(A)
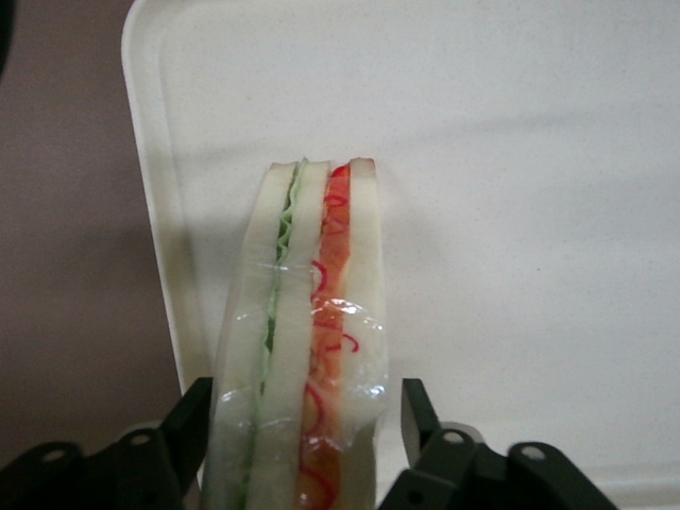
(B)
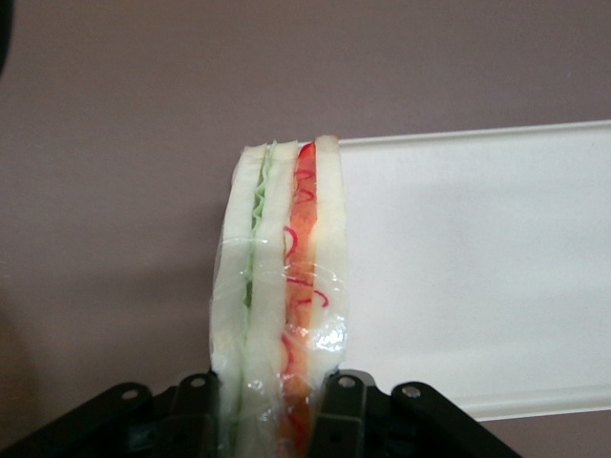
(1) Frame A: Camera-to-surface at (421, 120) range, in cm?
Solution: 18.4
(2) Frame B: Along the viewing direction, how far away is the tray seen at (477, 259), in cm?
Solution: 34.2
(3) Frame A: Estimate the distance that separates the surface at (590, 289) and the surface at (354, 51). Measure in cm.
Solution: 15.7
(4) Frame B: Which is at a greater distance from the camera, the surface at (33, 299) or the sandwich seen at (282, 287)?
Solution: surface at (33, 299)
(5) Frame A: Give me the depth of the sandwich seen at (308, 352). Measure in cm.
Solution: 13.1
